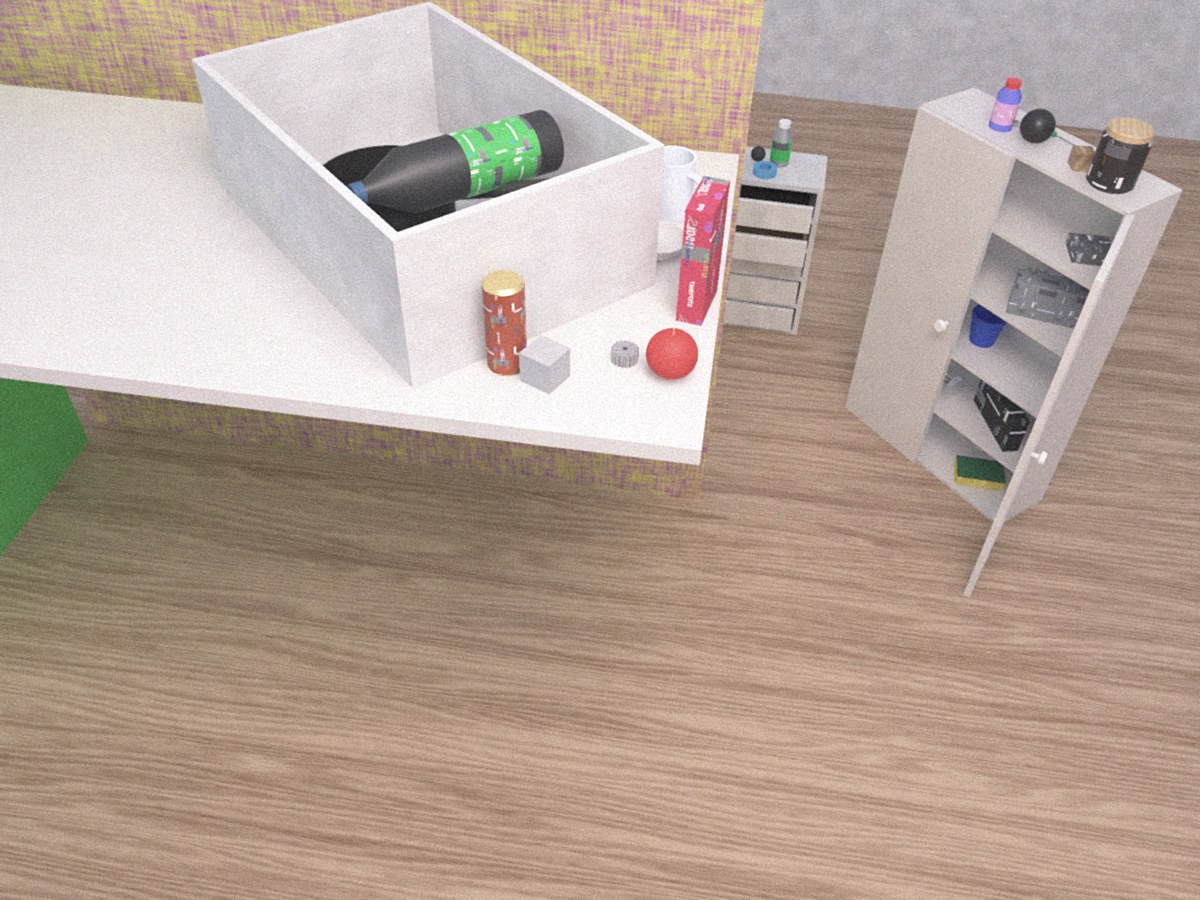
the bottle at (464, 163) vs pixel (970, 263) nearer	The bottle at (464, 163).
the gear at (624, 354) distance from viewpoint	4.4 feet.
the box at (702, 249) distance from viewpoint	4.4 feet.
